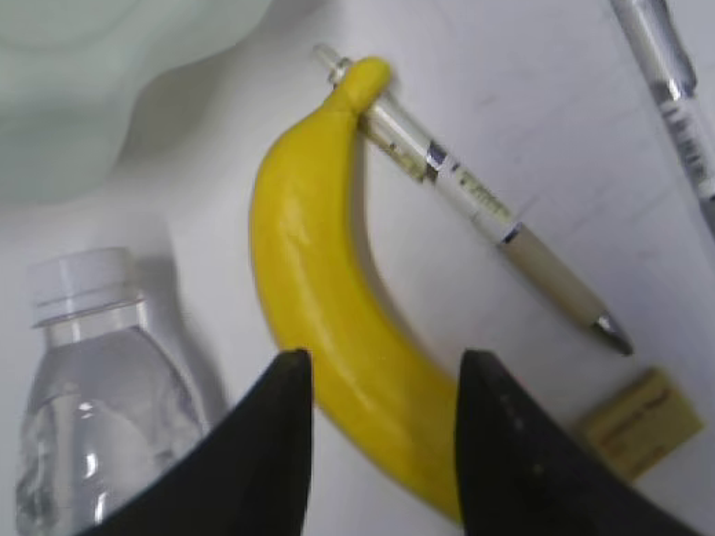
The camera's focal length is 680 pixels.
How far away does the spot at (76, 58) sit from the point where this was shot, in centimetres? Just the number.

25.1

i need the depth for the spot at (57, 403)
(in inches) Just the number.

8.2

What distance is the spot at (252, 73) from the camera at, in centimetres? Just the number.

24.1

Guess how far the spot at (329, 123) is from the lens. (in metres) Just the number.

0.217

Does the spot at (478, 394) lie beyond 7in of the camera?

no

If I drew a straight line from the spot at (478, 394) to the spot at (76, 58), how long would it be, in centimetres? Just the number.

21.7

